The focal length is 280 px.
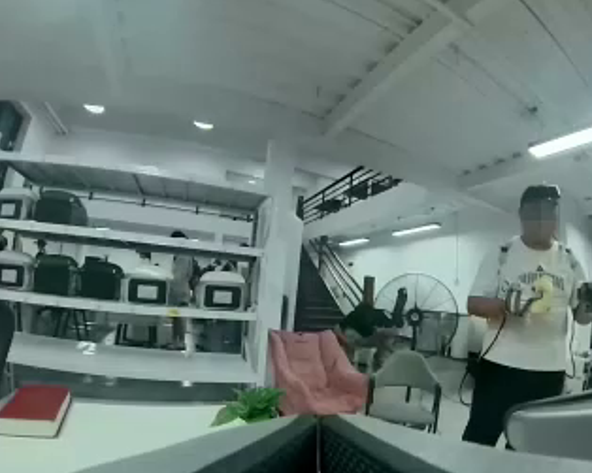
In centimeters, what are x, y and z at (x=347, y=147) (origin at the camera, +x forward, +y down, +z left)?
(295.9, -94.5, -53.6)

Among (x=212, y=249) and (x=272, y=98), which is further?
(x=272, y=98)

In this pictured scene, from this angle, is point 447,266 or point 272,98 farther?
point 447,266

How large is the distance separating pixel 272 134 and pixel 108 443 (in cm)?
265.0

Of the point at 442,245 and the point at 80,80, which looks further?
the point at 442,245

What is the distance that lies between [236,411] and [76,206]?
1.78m

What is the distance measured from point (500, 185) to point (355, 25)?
3.20m

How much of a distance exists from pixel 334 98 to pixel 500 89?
1434 millimetres

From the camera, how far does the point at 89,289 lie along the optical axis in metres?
1.65

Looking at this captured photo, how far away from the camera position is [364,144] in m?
3.02

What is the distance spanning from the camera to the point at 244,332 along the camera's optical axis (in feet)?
7.63

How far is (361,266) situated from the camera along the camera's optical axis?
710.6 cm

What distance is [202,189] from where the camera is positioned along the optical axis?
2001 millimetres

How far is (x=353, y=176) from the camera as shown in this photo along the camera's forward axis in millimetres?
6930

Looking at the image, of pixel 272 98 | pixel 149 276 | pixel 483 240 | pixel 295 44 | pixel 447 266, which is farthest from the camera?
pixel 447 266

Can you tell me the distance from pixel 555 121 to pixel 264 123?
275.2 centimetres

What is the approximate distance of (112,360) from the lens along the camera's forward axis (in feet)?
5.34

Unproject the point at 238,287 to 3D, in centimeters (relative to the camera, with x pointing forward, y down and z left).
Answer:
(184.0, 33.0, 38.1)

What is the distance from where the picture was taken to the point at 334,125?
104.00 inches

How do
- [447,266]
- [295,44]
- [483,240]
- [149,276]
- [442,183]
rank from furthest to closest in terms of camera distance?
1. [447,266]
2. [483,240]
3. [442,183]
4. [295,44]
5. [149,276]

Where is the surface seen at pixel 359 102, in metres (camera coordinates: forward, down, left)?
(2.279, -1.130, -0.510)

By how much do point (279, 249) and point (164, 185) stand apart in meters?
1.01

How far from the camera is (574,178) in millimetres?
2809
